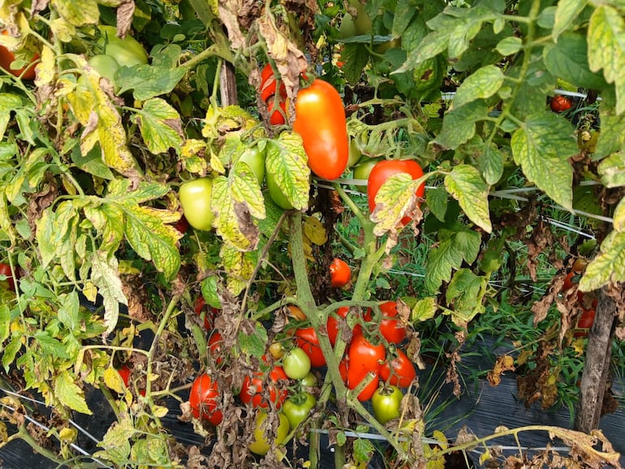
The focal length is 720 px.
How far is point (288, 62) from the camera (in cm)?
61.1
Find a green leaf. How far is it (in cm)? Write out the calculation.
Position in the image: (547, 154)
Endpoints: (534, 114), (565, 208)
Span in the image = sqrt((565 - 534)**2 + (208 - 114)**2) = 99 px
Real span ~ 8.0 cm
Distance from the camera = focal length * real span / span in the image = 720 * 8.0 / 99 = 58.2 cm
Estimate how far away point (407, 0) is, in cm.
66.7
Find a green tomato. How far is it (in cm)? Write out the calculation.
Position in the image: (197, 203)
Endpoints: (195, 179), (201, 229)
Span in the image = sqrt((201 - 195)**2 + (229 - 179)**2) = 50 px
Real span ~ 4.9 cm
Distance from the camera = focal length * real span / span in the image = 720 * 4.9 / 50 = 70.6 cm
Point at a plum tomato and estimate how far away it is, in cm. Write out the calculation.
Position in the image: (205, 399)
Endpoints: (200, 375), (213, 424)
Span in the image = sqrt((213 - 200)**2 + (424 - 375)**2) = 51 px
Real span ~ 6.4 cm
Distance from the camera = focal length * real span / span in the image = 720 * 6.4 / 51 = 90.4 cm
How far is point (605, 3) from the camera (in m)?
0.50
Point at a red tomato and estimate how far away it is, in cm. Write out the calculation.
Position in the image: (322, 129)
Endpoints: (314, 80), (332, 178)
Span in the image = sqrt((332 - 314)**2 + (178 - 80)**2) = 100 px
Real span ~ 9.5 cm
Distance from the camera = focal length * real span / span in the image = 720 * 9.5 / 100 = 68.4 cm
